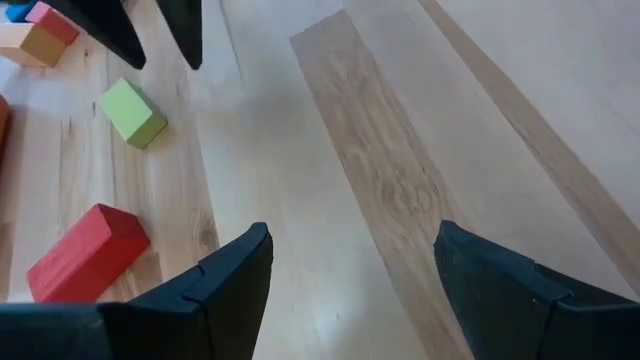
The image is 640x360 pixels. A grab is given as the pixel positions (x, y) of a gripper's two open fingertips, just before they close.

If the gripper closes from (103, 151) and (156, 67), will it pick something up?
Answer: Yes

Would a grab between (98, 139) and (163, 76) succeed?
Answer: Yes

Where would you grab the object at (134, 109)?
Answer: [[110, 136], [156, 88]]

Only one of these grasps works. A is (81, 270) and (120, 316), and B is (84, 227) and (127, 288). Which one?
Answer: B

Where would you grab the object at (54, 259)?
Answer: [[68, 317], [137, 196]]

